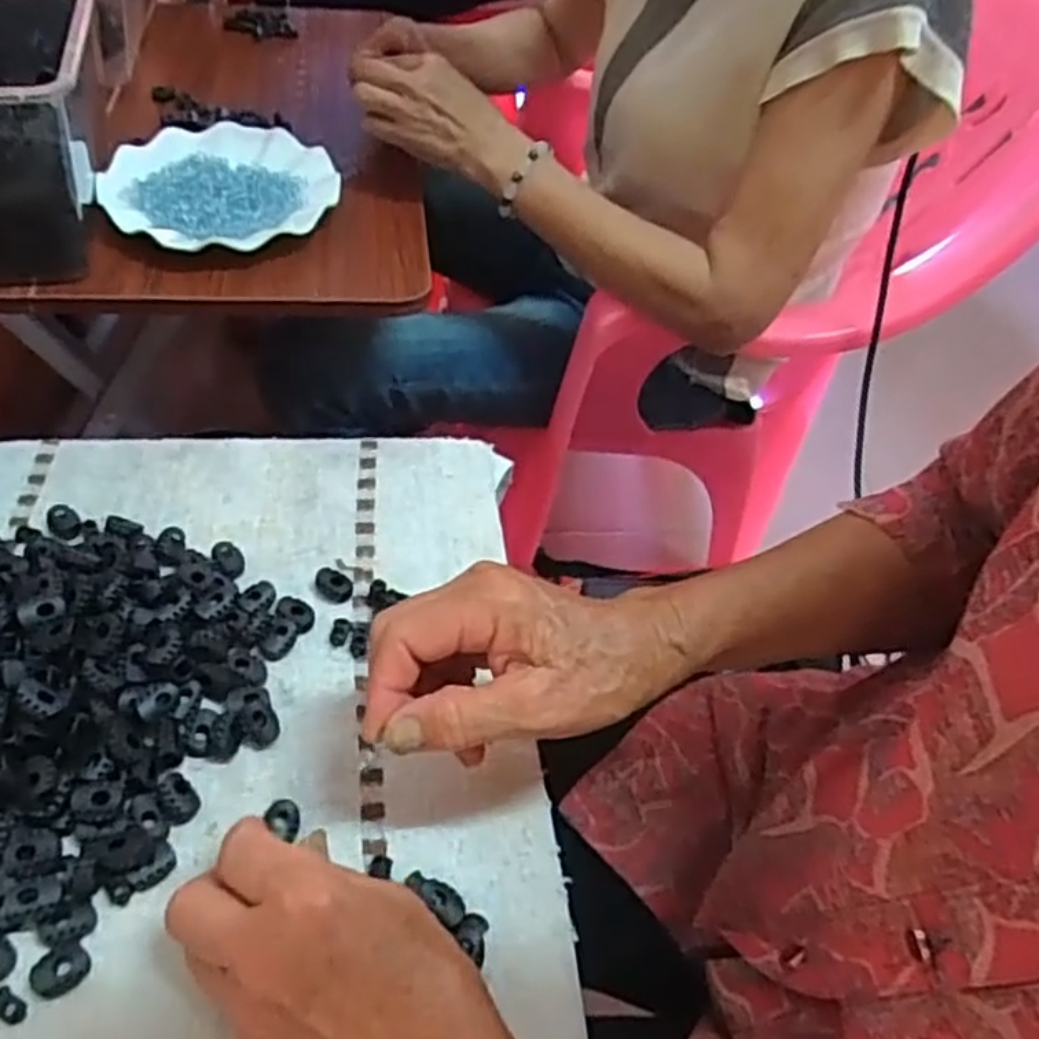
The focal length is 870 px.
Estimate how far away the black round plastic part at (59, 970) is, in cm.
35.0
